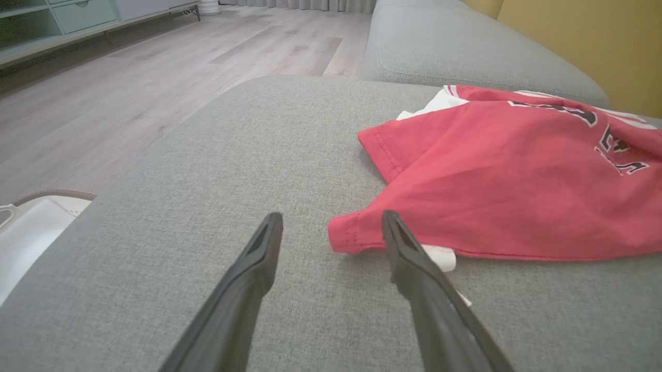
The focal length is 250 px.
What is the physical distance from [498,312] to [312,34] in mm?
2512

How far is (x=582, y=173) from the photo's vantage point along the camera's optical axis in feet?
0.57

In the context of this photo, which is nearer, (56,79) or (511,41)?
(511,41)

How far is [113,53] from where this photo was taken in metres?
1.65

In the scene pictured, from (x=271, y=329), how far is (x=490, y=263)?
14.3 cm

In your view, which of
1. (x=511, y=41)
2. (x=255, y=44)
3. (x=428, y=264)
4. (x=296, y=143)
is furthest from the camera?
(x=255, y=44)

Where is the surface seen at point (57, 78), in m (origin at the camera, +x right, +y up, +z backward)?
(-1.512, 0.654, -1.322)

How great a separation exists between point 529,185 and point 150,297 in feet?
0.83

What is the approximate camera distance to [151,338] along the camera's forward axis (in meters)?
0.14

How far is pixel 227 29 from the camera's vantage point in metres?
2.19

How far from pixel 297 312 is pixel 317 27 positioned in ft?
9.20

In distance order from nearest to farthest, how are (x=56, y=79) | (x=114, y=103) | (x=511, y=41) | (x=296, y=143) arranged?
1. (x=296, y=143)
2. (x=511, y=41)
3. (x=114, y=103)
4. (x=56, y=79)

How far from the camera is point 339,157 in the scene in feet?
0.77

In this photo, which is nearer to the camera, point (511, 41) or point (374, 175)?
point (374, 175)

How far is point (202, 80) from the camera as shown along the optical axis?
4.345 ft

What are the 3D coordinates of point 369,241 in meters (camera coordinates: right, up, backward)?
(0.023, -0.026, -0.147)

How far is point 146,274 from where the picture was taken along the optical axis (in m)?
0.16

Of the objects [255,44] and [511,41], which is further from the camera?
[255,44]

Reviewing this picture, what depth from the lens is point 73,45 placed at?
1.67m

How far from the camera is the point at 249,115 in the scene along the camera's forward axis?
304mm

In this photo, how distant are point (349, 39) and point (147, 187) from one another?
2.28 m

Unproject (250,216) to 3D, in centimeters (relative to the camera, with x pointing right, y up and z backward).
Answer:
(-5.9, -1.5, -19.0)

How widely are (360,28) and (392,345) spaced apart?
110.78 inches
